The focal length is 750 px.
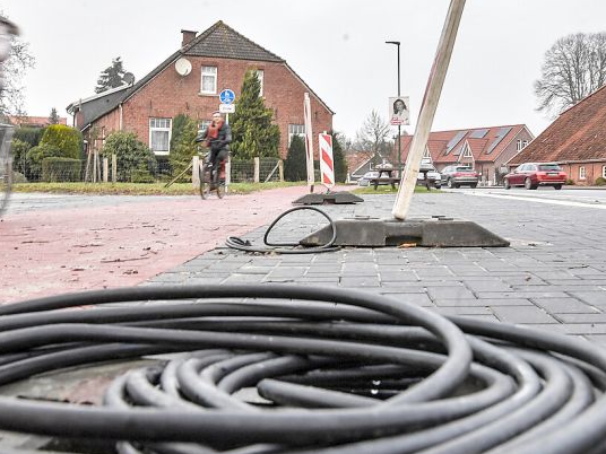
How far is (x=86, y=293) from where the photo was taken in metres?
1.77

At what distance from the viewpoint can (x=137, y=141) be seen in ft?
112

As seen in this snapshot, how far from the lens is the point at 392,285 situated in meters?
3.67

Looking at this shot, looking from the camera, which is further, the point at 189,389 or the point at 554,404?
the point at 189,389

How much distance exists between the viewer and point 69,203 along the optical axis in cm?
1329

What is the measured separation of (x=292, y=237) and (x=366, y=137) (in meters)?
65.3

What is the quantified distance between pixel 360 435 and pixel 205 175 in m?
14.6

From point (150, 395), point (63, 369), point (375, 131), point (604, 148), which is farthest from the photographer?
point (375, 131)

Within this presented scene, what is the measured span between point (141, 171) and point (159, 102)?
27.2 ft

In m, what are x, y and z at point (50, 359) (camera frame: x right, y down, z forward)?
(-0.56, 0.30, 1.66)

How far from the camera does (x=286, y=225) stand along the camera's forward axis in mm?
7968

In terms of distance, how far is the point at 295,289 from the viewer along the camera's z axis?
176cm

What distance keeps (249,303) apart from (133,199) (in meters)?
14.4

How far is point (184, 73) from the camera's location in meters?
40.4

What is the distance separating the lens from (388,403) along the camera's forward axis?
3.56ft

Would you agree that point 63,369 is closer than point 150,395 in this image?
No

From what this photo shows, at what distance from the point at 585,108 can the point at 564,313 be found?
53.6 meters

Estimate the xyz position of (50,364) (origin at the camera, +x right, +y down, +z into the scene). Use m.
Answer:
(-0.57, 0.31, 1.66)

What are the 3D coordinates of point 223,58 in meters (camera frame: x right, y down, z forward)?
(-4.42, -9.36, 41.47)

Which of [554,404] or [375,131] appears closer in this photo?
[554,404]

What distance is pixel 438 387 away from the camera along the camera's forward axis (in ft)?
3.85

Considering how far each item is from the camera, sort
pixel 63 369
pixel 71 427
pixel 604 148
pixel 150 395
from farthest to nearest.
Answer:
pixel 604 148 > pixel 63 369 > pixel 150 395 > pixel 71 427

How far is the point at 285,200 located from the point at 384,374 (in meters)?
13.3
